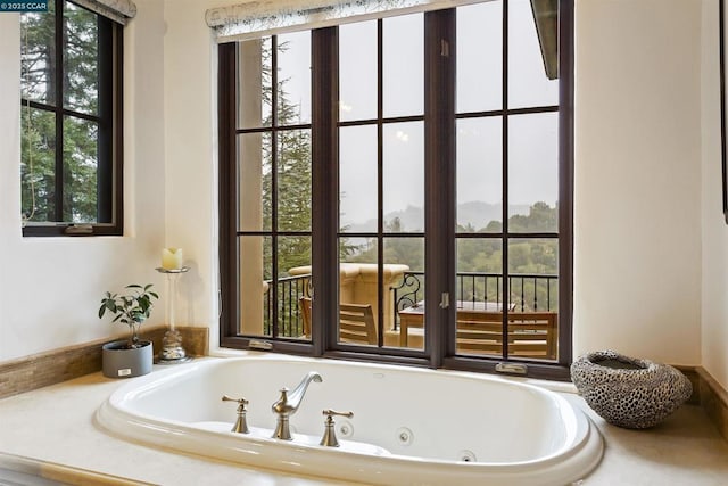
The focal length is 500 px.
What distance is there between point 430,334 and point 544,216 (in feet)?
2.07

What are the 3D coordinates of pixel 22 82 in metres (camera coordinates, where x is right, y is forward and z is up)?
(-1.24, 1.80, 0.58)

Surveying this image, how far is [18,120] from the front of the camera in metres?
1.73

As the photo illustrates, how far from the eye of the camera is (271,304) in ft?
7.68

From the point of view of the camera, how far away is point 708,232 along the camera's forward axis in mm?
1503

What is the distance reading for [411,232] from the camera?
2062 mm

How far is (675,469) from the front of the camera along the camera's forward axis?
1.15 meters

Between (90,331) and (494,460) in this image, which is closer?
(494,460)

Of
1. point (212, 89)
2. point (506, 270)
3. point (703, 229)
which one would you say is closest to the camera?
point (703, 229)

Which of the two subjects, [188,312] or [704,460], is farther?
[188,312]

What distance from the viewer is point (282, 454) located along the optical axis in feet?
3.76

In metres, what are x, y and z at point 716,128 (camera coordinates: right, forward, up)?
(1.00, 1.41, 0.33)

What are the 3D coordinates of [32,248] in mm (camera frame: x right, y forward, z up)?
(-1184, 1774, -20)

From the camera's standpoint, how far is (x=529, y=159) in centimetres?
189

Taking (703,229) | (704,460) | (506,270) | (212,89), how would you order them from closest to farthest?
1. (704,460)
2. (703,229)
3. (506,270)
4. (212,89)

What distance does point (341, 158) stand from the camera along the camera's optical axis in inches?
85.8

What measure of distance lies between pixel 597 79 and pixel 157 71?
6.18 ft

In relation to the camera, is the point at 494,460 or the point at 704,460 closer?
the point at 704,460

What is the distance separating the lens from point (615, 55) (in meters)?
1.66

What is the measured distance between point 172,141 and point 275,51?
64 centimetres

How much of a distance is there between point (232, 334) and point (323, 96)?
1.19 meters

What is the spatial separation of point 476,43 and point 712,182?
3.21ft

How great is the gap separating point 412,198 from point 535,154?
1.66ft
